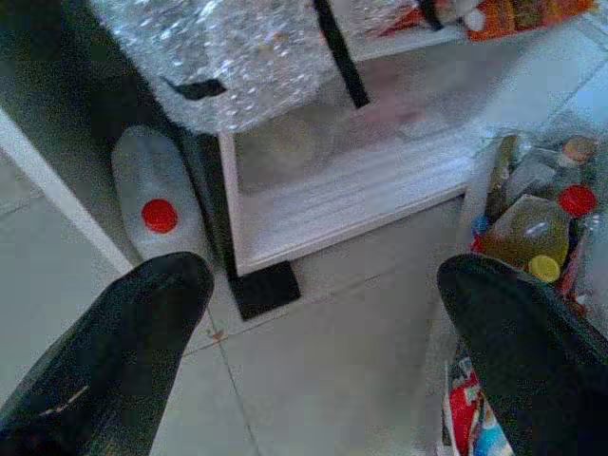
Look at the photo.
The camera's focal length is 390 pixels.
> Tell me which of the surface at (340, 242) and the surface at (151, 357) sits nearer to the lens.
the surface at (151, 357)
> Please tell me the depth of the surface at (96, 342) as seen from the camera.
roughly 0.064 m
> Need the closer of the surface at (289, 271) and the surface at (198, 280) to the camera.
the surface at (198, 280)
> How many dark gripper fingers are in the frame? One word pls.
Two
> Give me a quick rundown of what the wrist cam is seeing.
The camera looks down at a pale tiled floor, with two dark gripper fingers coming in from the bottom corners. An open white drawer or bin sits near the top with bubble wrap above it, and a translucent jug stands to its left. On the right, another open compartment holds several bottles and some colorful packages.
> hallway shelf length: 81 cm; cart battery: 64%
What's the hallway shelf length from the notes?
The hallway shelf is listed as 81 cm long.
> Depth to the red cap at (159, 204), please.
roughly 0.499 m
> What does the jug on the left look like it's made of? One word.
Plastic
